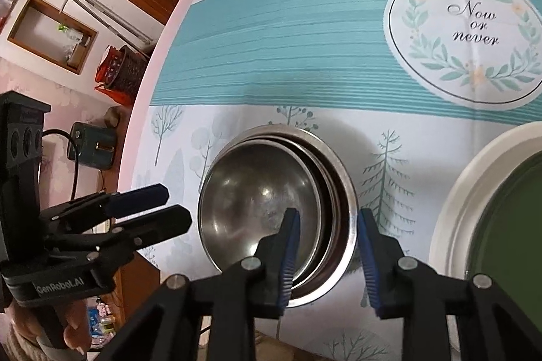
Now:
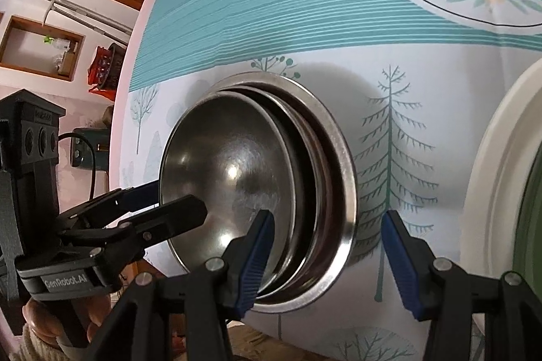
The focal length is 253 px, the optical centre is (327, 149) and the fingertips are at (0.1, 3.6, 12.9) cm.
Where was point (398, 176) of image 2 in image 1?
[386, 213]
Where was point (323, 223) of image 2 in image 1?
[333, 243]
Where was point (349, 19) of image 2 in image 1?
[361, 86]
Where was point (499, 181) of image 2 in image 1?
[460, 221]
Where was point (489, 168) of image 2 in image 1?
[453, 211]
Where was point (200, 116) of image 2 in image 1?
[242, 153]
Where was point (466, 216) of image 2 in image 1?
[433, 244]
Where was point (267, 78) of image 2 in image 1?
[298, 132]
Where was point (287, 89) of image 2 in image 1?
[311, 143]
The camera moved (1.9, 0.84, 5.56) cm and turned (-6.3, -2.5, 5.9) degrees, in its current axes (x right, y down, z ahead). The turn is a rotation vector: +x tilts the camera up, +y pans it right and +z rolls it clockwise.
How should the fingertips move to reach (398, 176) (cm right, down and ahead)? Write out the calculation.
Same point in image 1: (386, 213)
Lens distortion: small
Without the rotation = (386, 213) rotated by (6.3, 2.5, -5.9) degrees = (401, 178)
Shift in x = 401 - 398 = 3 px, too small to triangulate
Estimated depth ~ 15.5 cm
Right of the camera ~ 4.5 cm
Down from the camera ~ 1.7 cm
Offset = (right, down, depth) - fingertips = (4.5, 1.7, 15.5) - (0.1, 3.6, 12.9) = (4.4, -1.9, 2.6) cm
Between the fingers? no
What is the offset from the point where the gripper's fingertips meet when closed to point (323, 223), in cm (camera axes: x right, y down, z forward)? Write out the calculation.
Same point in image 1: (333, 243)
Lens distortion: small
Without the rotation = (333, 243) rotated by (6.3, 2.5, -5.9) degrees = (352, 211)
Shift in x = 352 - 323 = 29 px
Pixels from centre = 352 - 327 = 25 px
Depth = (focal length * move right - pixels from centre * move ahead) / shift = (253 * 1.9 - 25 * 5.56) / 29 = (480.7 - 139) / 29 = 341.7 / 29 = 11.8 cm
Right of the camera = (x - centre x) * depth / focal length = (323 - 327) * 11.8 / 253 = -0.2 cm
Down from the camera = (y - centre y) * depth / focal length = (223 - 149) * 11.8 / 253 = 3.5 cm
Offset = (right, down, depth) - fingertips = (-0.2, 3.5, 11.8) - (0.1, 3.6, 12.9) = (-0.3, -0.1, -1.1) cm
Between the fingers? yes
